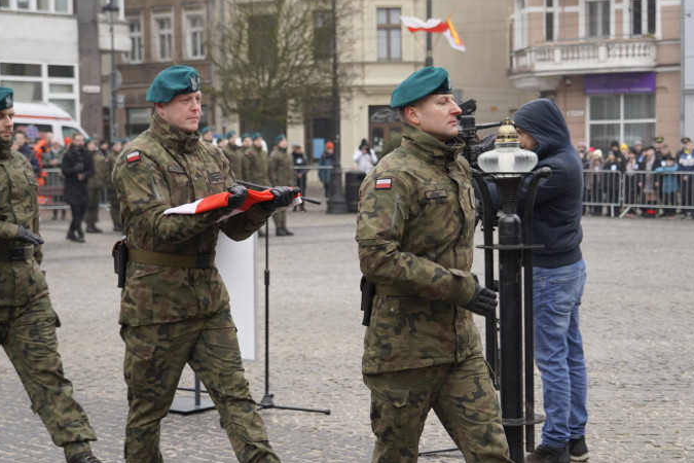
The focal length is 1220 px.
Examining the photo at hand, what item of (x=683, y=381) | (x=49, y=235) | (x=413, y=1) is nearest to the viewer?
(x=683, y=381)

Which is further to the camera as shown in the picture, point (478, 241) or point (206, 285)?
point (478, 241)

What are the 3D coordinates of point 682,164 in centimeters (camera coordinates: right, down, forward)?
(776, -156, 2824)

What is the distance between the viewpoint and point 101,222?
28.8 meters

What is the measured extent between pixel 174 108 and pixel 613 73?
134 feet

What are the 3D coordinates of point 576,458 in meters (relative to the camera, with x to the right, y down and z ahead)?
(1.26, 1.24, 6.67)

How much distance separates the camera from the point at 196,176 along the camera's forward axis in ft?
18.3

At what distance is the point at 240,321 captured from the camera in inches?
328

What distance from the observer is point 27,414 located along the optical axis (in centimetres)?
820

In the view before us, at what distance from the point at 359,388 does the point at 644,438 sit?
2.34 meters

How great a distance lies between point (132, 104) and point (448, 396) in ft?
174

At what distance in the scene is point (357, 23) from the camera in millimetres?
51257

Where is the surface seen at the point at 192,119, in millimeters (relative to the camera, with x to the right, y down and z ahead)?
(-694, -502, 5532)

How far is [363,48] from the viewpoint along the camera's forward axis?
169 ft

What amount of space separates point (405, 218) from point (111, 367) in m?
5.77

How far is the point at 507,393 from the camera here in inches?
227

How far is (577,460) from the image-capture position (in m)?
6.67

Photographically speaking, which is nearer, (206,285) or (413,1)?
(206,285)

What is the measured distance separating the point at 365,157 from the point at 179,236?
29.6 meters

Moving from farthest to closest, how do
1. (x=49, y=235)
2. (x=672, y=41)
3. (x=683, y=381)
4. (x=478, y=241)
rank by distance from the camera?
(x=672, y=41)
(x=49, y=235)
(x=478, y=241)
(x=683, y=381)

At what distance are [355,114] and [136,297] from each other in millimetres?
46159

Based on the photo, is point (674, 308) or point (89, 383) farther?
point (674, 308)

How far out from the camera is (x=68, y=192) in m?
22.8
